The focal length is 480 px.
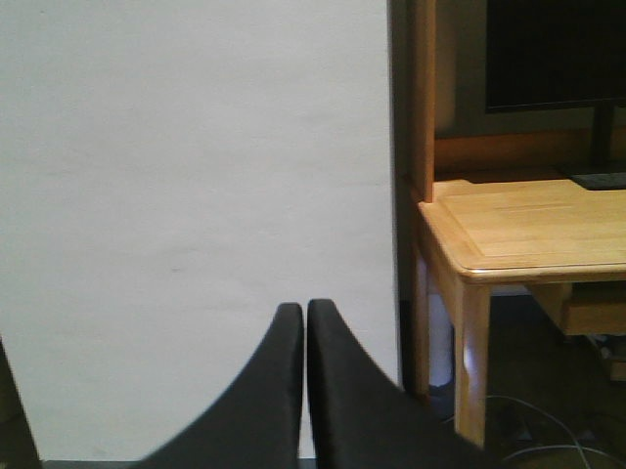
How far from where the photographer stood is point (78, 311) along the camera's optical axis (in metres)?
1.046

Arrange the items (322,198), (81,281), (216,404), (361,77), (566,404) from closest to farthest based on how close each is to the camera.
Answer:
(216,404) < (361,77) < (322,198) < (81,281) < (566,404)

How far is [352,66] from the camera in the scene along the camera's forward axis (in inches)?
33.61

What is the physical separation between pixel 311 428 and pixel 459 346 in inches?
26.69

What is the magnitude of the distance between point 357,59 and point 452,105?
0.351m

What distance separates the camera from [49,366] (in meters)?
1.099

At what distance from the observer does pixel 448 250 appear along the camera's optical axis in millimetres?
729

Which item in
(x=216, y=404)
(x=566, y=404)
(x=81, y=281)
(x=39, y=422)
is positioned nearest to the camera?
(x=216, y=404)

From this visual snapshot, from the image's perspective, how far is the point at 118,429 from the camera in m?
1.149

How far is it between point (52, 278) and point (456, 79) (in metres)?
0.979

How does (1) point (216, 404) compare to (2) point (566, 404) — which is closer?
(1) point (216, 404)

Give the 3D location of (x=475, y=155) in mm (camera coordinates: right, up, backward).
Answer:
(394, 133, -1115)

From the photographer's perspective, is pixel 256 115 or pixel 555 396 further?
pixel 555 396

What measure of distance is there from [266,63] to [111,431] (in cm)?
91.4

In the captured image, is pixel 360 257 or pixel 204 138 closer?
pixel 204 138

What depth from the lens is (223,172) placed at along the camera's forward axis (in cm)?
92.9

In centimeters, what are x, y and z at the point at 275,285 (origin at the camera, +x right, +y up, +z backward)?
(-5.7, -14.9, -100.6)

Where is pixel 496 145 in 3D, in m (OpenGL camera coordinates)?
(0.436, 0.156, -1.105)

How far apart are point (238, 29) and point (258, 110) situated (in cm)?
14.1

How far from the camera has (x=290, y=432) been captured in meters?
0.067

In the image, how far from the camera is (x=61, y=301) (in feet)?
3.416

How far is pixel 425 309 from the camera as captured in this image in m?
1.166

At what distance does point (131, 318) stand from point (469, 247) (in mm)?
713
